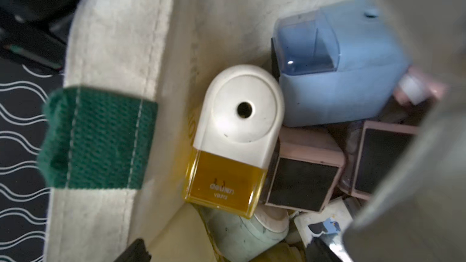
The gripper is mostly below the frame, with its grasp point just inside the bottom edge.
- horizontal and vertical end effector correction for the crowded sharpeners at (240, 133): Right by 0 cm / up by 4 cm
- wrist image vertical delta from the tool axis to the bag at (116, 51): Up by 8 cm
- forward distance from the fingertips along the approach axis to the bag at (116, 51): 2 cm
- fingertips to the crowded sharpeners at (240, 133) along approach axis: 4 cm
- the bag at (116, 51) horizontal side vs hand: Left
